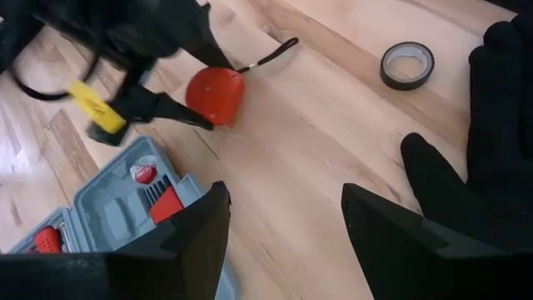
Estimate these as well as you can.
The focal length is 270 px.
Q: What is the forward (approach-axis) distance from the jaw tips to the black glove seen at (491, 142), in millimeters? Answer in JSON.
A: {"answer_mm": 85}
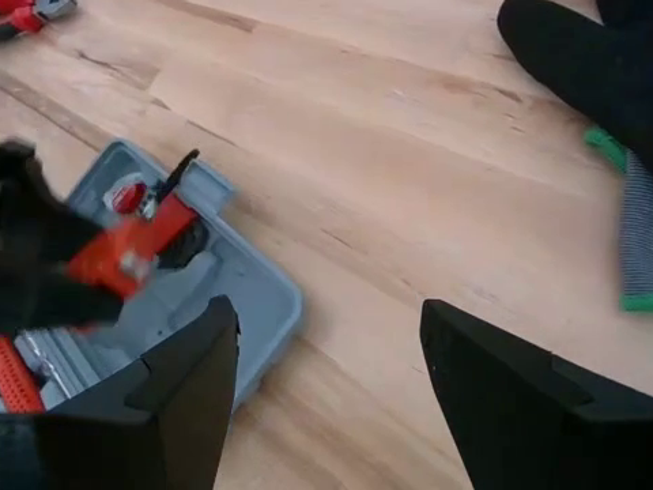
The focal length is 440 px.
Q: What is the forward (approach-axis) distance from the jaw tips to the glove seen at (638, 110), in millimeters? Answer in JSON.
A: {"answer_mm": 100}
